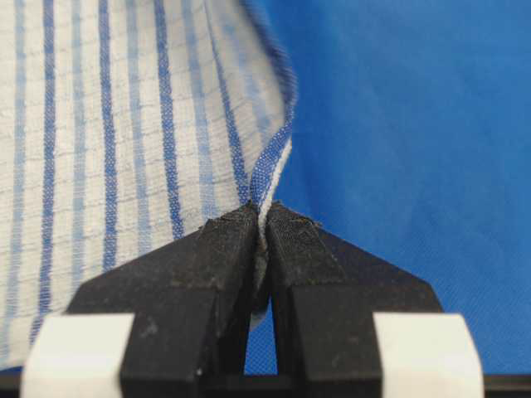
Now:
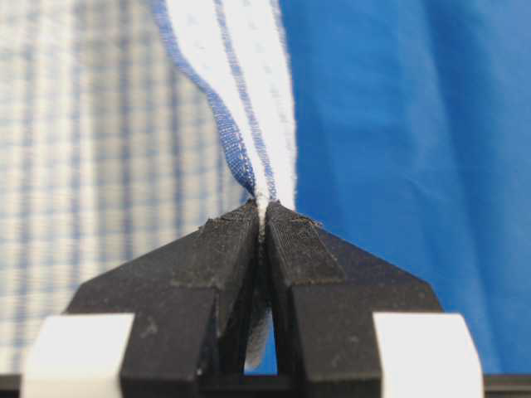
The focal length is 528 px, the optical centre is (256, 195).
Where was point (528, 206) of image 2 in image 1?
[361, 164]
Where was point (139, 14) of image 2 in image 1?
out of view
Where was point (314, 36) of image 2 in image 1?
out of view
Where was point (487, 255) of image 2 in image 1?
[318, 213]
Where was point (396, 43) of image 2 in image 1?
out of view
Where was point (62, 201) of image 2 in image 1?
out of view
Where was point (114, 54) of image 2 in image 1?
out of view
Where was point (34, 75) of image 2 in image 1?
out of view
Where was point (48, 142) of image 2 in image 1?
out of view
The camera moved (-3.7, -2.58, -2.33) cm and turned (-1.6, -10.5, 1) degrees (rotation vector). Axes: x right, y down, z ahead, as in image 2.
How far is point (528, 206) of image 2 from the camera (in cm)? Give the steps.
In image 1: (361, 164)
Lens distortion: small
Corrected for the turn = (361, 164) rotated by (1.6, 10.5, -1) degrees = (466, 144)
Disparity in x = 466 − 528 = -62 px
Pixels from centre = 466 − 256 = 210 px
Depth = (focal length × move right − pixels from centre × move ahead) ÷ disparity = (528 × (-3.7) − 210 × (-2.33)) ÷ (-62) = (-1953.6 − (-489.3)) ÷ (-62) = -1464.3 ÷ (-62) = 23.6 cm
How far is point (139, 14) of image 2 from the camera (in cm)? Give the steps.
In image 1: out of view, so can't triangulate
Depth ≈ 29.6 cm
